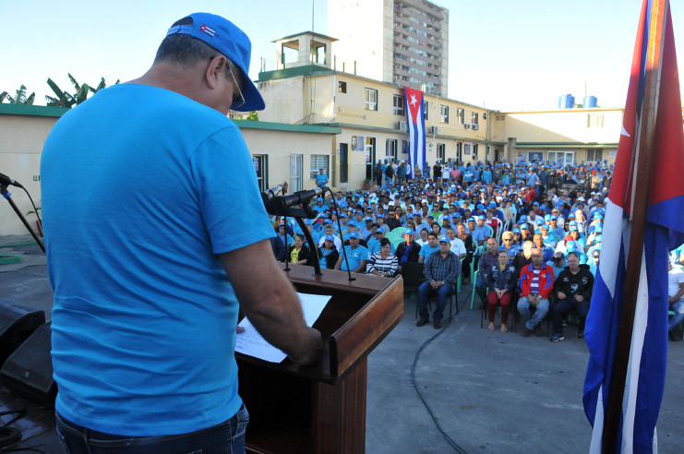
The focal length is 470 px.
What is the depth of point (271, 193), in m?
1.67
